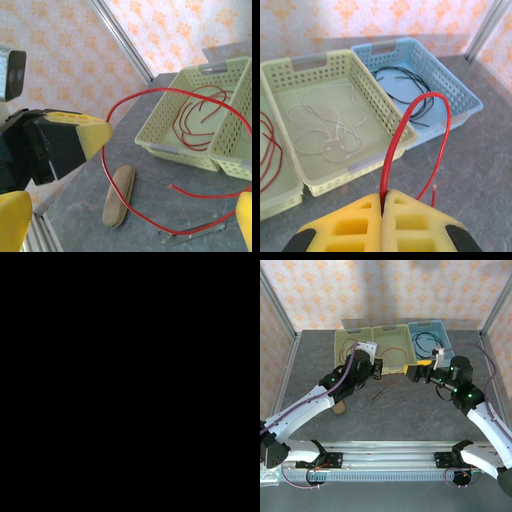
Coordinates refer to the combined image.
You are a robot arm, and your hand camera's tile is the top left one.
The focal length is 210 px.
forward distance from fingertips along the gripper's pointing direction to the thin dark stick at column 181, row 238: 0.18 m.
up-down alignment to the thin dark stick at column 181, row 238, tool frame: 0.28 m down.
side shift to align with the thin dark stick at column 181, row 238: 0.09 m to the right.
